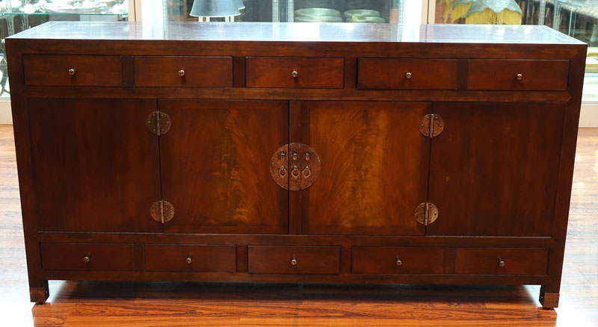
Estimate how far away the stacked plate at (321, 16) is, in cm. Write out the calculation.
Opposite edges: (293, 15), (341, 15)
Actual size ≈ 28.8 cm
Size in pixels = 341 - 293 = 48 px
Focal length ≈ 710 px
Depth = focal length · actual size / size in pixels = 710 · 28.8 / 48 = 426.0 cm
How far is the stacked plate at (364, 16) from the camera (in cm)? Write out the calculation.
Opposite edges: (344, 18), (384, 19)
Actual size ≈ 24.4 cm
Size in pixels = √((384 - 344)² + (19 - 18)²) = 40 px
Depth = focal length · actual size / size in pixels = 710 · 24.4 / 40 = 433.1 cm
